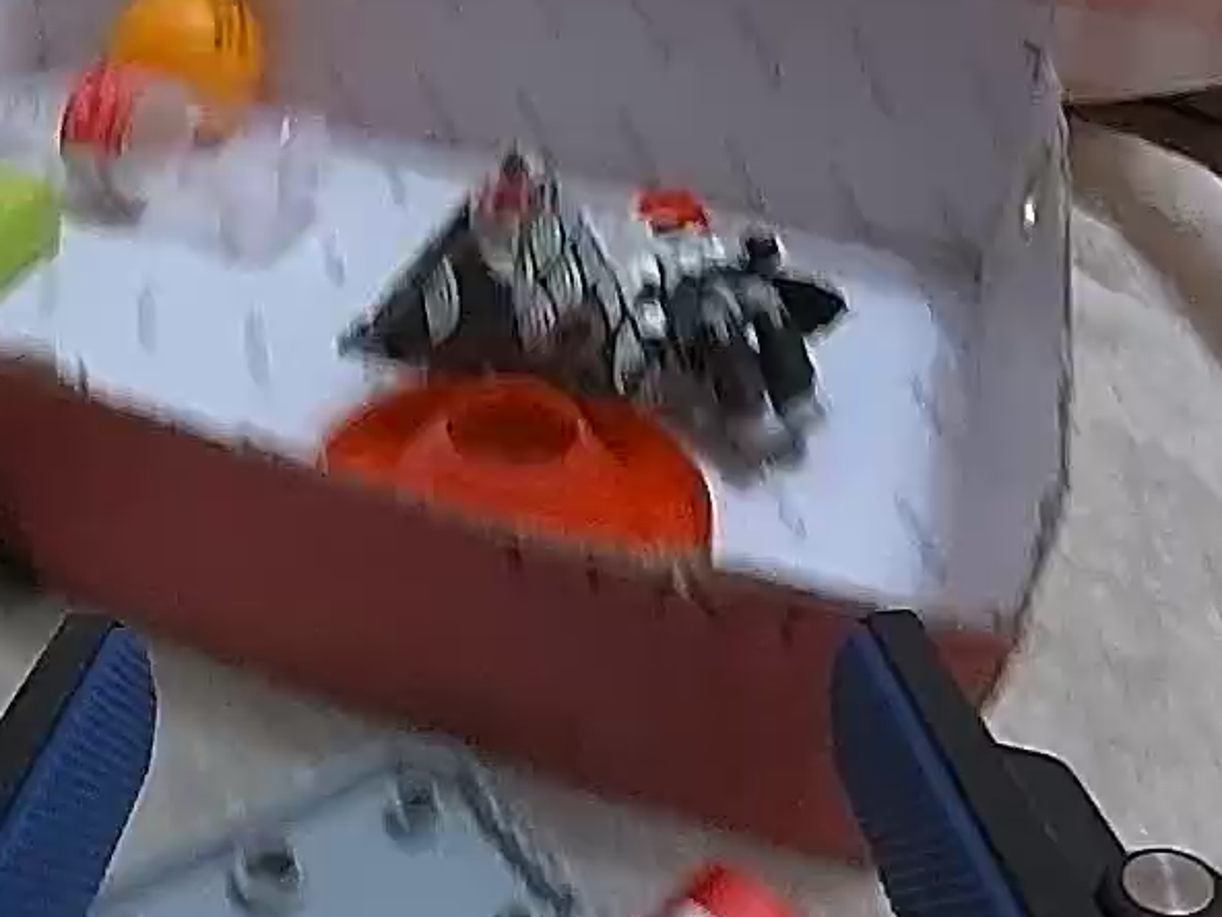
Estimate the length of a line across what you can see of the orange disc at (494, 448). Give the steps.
Physical span ≈ 6.6 cm
Edge pixels: (354, 413), (710, 502)
Span in the image = √((710 − 354)² + (502 − 413)²) = 367 px
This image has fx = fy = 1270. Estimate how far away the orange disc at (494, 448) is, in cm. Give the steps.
Depth = focal length × physical span ÷ span in the image = 1270 × 6.6 ÷ 367 = 22.8 cm
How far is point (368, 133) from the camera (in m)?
0.329
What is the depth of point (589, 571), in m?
0.153
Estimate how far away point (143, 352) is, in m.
0.253
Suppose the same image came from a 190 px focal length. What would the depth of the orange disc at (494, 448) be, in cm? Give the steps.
Depth = focal length × physical span ÷ span in the image = 190 × 6.6 ÷ 367 = 3.4 cm
